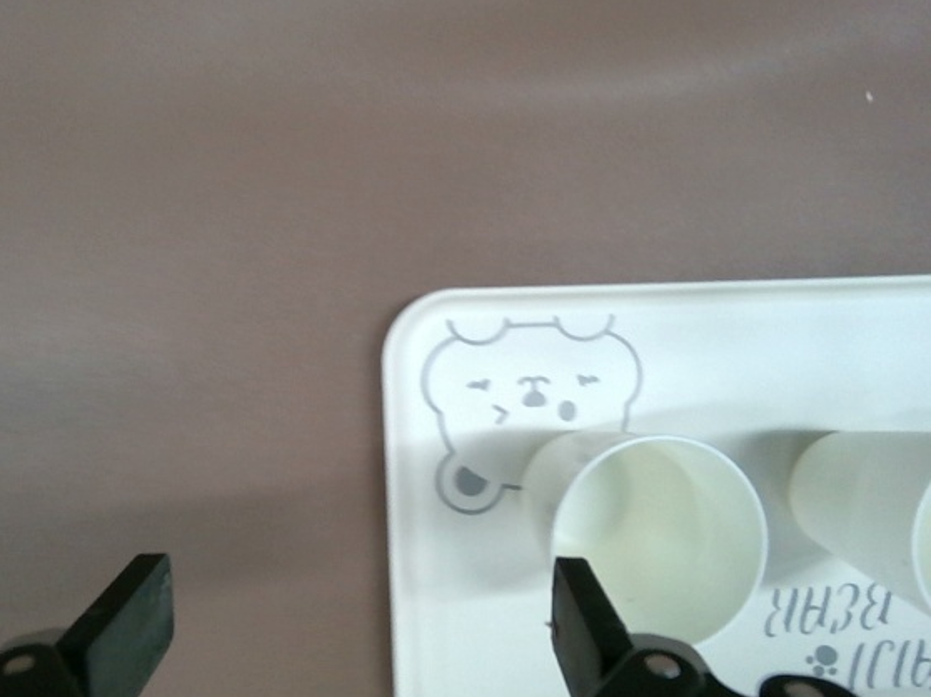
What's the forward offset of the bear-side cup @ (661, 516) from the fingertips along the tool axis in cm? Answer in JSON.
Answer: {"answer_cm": 13.0}
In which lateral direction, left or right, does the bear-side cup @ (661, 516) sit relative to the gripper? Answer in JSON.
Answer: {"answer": "right"}
